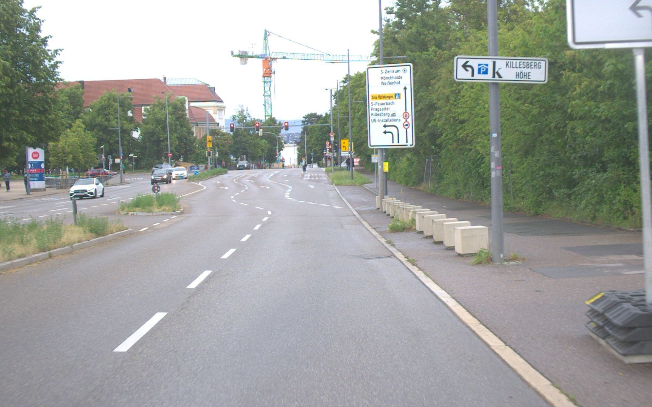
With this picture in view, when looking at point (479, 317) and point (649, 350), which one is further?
point (479, 317)

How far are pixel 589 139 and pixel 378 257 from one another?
9.48 meters

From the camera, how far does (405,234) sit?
93.2 feet

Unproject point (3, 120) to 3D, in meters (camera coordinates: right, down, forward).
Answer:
(-8.02, -1.96, 29.15)

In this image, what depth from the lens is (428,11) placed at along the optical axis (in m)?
65.6

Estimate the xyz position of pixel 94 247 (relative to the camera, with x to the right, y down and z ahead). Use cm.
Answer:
(-494, 102, 2510)

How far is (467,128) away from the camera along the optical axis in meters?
45.5

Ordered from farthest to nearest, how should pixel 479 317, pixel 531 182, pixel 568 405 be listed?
1. pixel 531 182
2. pixel 479 317
3. pixel 568 405

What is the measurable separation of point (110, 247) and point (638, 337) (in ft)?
58.3

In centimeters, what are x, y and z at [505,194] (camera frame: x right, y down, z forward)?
(666, -17, 4277)

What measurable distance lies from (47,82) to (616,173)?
47.5 feet

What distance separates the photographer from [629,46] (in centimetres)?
964

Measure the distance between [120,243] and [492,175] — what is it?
21.0 metres

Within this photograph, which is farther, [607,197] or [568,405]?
[607,197]

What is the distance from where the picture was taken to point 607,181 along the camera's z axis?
2665cm

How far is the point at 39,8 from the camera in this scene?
29384 mm

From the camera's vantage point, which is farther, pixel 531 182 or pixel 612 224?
pixel 531 182

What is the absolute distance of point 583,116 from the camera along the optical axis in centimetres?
3137

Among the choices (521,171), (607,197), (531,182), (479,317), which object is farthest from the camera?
(521,171)

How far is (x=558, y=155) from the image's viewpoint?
31.3 metres

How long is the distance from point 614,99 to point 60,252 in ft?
43.3

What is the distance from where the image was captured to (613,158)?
94.9ft

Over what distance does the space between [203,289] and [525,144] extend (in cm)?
1791
